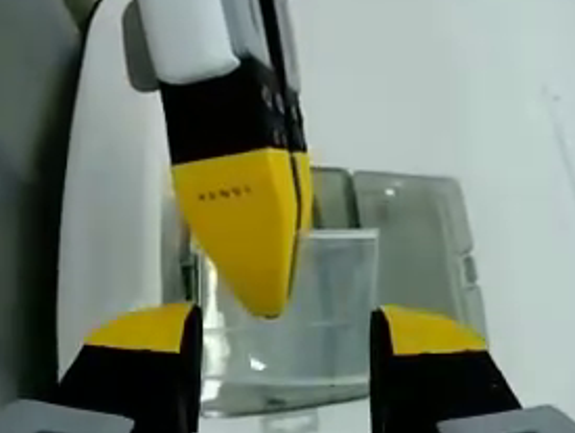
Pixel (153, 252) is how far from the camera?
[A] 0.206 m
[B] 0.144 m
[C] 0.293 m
C

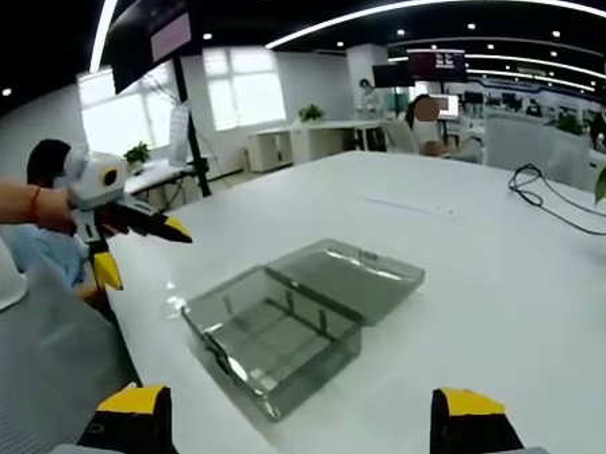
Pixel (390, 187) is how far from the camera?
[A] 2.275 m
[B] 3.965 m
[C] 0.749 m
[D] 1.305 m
C

